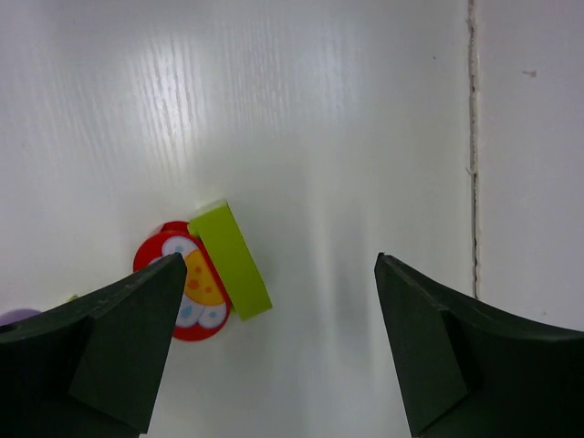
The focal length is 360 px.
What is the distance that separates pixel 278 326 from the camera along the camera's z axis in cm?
23.4

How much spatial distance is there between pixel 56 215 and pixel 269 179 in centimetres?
12.0

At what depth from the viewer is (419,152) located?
0.766 ft

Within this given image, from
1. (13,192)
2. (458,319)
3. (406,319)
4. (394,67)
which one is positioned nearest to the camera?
(458,319)

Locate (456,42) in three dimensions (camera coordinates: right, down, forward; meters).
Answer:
(0.103, -0.113, 0.226)

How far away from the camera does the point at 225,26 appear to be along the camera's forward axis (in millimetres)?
196

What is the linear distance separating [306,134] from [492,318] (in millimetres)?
158

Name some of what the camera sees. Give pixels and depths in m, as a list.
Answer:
- lime brick (230, 260): 0.188 m

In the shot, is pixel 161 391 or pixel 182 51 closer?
pixel 182 51

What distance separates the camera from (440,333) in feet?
0.29

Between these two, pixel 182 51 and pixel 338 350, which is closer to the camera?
pixel 182 51

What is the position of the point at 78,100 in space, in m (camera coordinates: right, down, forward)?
(-0.114, -0.063, 0.187)

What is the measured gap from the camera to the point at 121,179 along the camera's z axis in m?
0.20

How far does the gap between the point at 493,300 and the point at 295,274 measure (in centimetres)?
15.3

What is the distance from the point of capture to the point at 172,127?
0.652 ft

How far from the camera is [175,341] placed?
22.1 cm

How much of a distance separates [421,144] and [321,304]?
0.405 ft

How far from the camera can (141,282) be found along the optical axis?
112 mm
